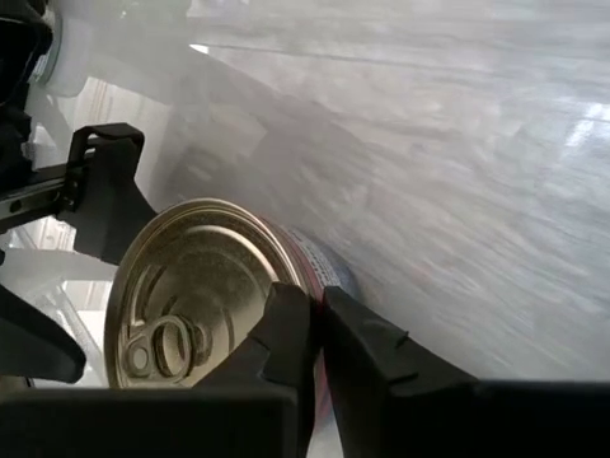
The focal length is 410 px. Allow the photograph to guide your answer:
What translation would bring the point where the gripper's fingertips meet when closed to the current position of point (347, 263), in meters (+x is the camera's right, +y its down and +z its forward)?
(0.012, -0.006, 0.035)

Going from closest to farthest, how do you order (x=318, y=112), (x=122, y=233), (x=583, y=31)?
(x=583, y=31), (x=318, y=112), (x=122, y=233)

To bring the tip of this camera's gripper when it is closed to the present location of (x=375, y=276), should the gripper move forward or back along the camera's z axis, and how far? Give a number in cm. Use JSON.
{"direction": "forward", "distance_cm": 2.7}

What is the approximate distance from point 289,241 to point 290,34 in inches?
4.19

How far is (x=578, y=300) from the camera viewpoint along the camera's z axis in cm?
10.1

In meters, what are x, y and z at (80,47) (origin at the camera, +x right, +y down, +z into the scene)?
(-0.207, -0.168, 0.359)

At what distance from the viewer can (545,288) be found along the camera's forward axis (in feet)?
0.34

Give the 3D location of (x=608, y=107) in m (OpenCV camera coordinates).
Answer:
(0.071, -0.029, 0.101)

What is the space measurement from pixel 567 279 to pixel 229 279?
0.09m

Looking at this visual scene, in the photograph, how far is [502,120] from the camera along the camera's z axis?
0.12 m

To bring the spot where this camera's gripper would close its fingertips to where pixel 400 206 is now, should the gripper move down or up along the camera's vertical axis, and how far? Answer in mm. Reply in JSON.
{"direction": "up", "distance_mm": 26}

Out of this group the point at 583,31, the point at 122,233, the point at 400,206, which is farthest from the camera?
the point at 122,233

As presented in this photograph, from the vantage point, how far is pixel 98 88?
31.7 cm

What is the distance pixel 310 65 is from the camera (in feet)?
0.54

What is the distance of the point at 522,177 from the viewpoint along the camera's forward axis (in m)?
0.11

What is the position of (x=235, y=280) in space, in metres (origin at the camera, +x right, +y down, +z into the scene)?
(-0.020, 0.015, 0.117)

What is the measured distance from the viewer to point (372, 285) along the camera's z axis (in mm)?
137

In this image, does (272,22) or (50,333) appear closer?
(50,333)

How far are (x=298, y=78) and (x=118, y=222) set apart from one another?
0.10 m

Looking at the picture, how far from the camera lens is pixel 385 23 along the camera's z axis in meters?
0.14

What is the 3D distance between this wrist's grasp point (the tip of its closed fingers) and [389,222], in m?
0.04

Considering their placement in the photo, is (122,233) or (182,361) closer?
(182,361)

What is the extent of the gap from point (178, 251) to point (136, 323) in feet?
0.10

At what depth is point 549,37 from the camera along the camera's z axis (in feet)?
0.36

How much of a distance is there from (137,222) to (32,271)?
0.29m

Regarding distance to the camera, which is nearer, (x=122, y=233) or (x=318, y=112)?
(x=318, y=112)

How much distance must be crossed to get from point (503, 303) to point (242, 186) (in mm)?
117
